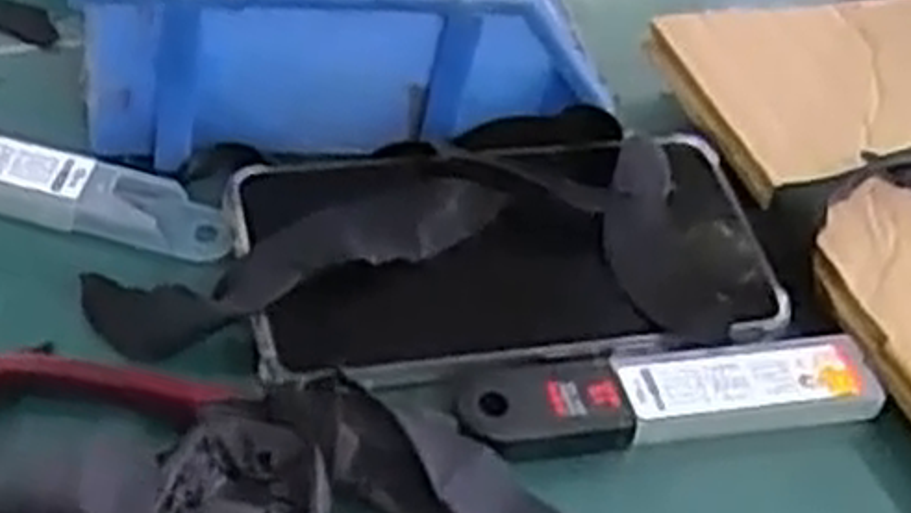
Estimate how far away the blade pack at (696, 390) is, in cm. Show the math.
Opposite edges: (458, 419), (875, 379)
Real span: about 12.3 cm
Apparent span = sqrt((875 - 458)^2 + (419 - 379)^2) = 419 px
Focal length: about 1410 px
Depth = focal length * real span / apparent span = 1410 * 12.3 / 419 = 41.4 cm
